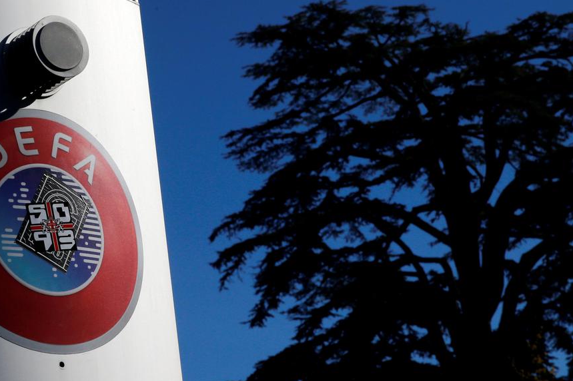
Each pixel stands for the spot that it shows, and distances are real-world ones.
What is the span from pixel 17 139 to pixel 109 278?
2.24 feet

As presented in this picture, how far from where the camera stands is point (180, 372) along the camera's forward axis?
447 centimetres

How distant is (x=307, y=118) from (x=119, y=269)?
11.9m

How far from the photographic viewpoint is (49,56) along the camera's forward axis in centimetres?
408

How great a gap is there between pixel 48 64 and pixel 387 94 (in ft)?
41.5

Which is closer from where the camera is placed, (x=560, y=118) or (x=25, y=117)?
(x=25, y=117)

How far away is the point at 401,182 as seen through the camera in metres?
15.7

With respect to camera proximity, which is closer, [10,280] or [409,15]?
[10,280]

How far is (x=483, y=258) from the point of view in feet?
51.4

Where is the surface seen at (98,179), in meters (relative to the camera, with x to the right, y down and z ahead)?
(-0.80, -0.05, 4.30)

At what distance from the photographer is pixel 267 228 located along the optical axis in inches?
614

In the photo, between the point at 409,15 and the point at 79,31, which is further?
the point at 409,15

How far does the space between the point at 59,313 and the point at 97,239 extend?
0.37 metres

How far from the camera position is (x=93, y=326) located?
4066 millimetres

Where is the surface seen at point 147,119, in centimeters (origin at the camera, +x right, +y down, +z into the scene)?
(-64, -33, 471)

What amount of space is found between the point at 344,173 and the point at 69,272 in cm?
1168

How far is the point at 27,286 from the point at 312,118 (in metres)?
12.3

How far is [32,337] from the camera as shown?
3886 mm

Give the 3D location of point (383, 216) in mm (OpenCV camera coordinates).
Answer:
(1477, 401, 15740)

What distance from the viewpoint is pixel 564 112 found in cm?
1519

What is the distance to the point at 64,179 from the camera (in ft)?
13.7
